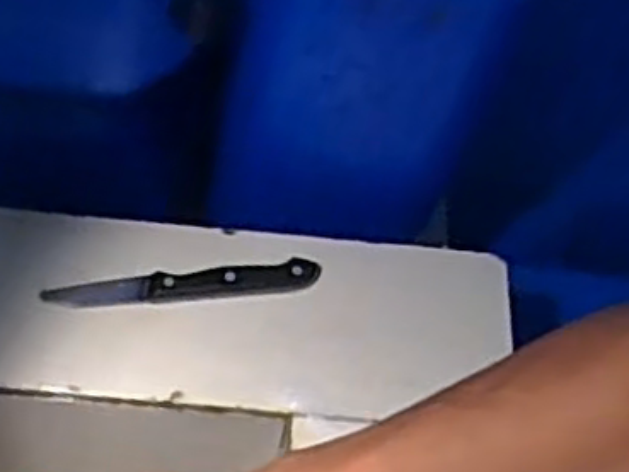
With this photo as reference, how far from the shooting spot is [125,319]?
2.302 feet

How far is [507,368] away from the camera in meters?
0.484

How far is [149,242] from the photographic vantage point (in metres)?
0.730

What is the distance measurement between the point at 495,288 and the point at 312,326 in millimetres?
127

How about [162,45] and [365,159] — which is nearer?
[162,45]

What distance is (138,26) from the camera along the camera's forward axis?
2.165 feet

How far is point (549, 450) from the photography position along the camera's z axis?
0.460 metres

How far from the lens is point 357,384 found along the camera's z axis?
0.700 metres

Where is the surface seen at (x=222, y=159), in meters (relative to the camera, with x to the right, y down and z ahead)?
(-0.063, -0.052, 0.743)

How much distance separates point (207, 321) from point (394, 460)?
28.6 cm

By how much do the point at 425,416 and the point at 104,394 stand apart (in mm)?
277

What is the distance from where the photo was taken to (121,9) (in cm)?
64.9

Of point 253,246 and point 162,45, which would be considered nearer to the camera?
point 162,45

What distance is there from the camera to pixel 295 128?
72.4cm

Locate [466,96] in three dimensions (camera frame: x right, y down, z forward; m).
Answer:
(0.095, -0.088, 0.714)

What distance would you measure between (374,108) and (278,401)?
19.7 cm

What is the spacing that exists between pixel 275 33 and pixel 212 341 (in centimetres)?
19.8

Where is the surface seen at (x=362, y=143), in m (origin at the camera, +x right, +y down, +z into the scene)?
(0.031, -0.061, 0.738)

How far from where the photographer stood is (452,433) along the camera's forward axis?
0.453 metres

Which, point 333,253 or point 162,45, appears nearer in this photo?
point 162,45
